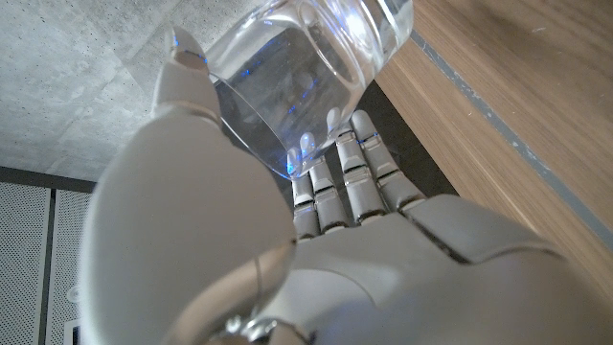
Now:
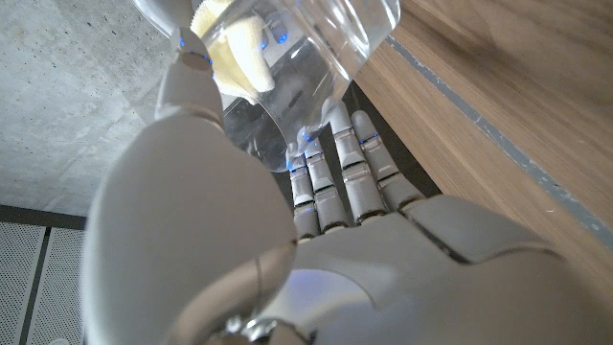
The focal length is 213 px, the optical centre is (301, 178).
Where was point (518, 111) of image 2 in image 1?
[446, 31]
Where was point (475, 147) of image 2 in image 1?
[428, 74]
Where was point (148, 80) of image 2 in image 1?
[139, 38]
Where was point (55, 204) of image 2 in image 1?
[56, 167]
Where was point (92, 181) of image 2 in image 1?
[90, 144]
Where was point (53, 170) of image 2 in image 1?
[51, 131]
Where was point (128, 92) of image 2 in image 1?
[119, 50]
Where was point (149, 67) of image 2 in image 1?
[139, 23]
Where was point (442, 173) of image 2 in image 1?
[412, 111]
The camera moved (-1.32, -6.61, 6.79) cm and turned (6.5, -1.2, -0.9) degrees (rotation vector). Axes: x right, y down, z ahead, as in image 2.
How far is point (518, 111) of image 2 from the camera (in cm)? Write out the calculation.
In image 1: (446, 31)
Lens distortion: small, but non-square pixels can throw off triangulation
Depth ~ 17.4 cm
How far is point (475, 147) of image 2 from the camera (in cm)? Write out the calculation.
In image 1: (428, 74)
Lens distortion: small, but non-square pixels can throw off triangulation
Depth ~ 25.5 cm
